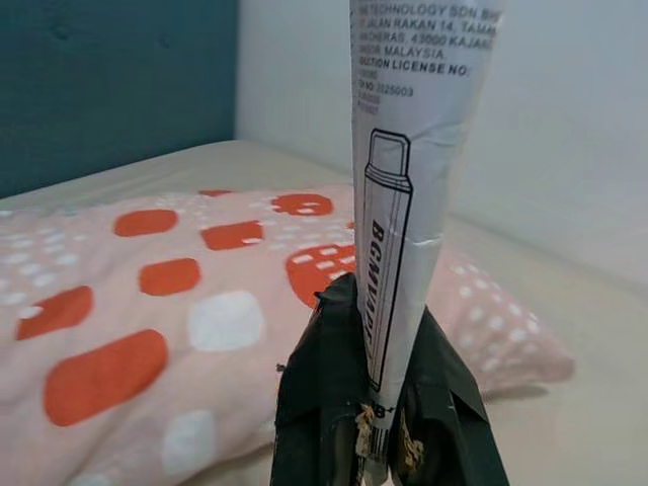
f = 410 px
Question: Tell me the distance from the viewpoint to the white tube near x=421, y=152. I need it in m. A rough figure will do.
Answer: Relative to the camera, the white tube near x=421, y=152 sits at a depth of 0.06m.

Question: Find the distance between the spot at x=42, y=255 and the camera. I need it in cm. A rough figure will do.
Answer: The distance from the camera to the spot at x=42, y=255 is 32cm.

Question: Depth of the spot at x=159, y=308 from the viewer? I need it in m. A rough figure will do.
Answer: The estimated depth of the spot at x=159, y=308 from the camera is 0.29m.

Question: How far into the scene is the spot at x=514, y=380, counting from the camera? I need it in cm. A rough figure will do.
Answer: Along the camera's viewing axis, the spot at x=514, y=380 is 39cm out.

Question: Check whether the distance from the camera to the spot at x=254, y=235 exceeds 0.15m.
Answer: Yep.

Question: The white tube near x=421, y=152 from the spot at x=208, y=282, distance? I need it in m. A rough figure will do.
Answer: The white tube near x=421, y=152 and the spot at x=208, y=282 are 0.28m apart.

